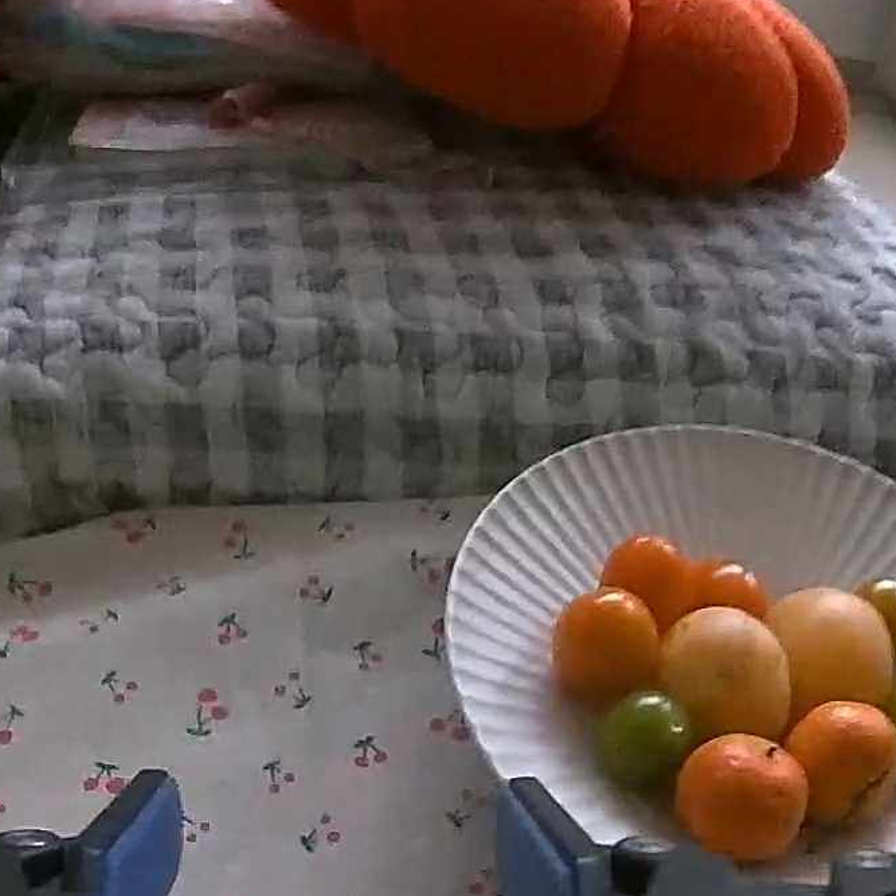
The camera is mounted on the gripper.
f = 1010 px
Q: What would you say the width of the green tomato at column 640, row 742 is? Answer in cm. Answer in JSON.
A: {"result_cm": 2.9}
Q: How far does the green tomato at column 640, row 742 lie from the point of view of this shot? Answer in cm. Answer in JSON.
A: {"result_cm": 27.2}
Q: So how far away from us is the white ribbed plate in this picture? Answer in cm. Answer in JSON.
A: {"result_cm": 35.7}
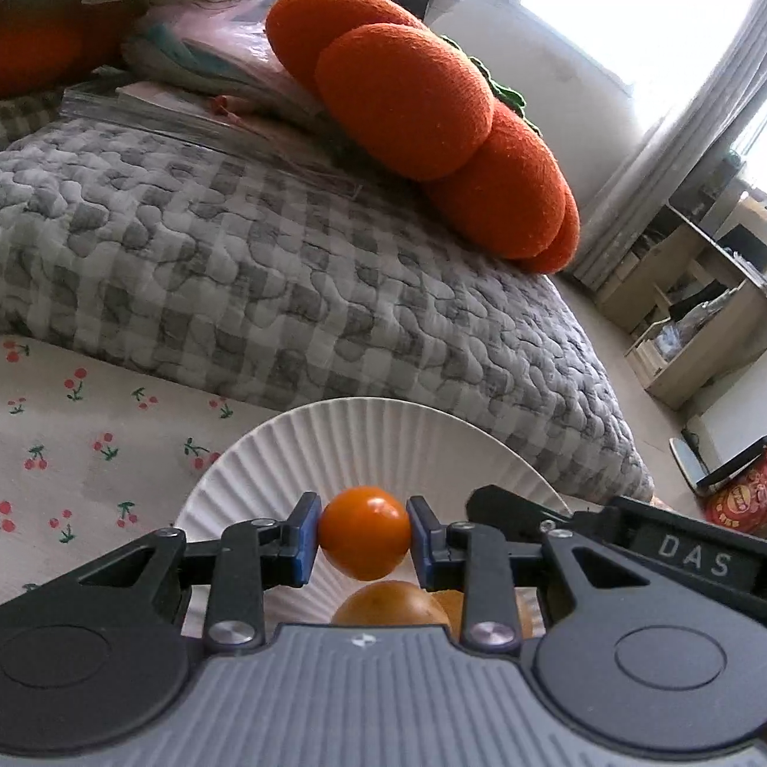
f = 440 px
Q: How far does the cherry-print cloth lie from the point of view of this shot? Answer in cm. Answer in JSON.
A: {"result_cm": 15.4}
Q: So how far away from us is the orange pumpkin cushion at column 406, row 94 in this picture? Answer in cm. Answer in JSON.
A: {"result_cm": 22.9}
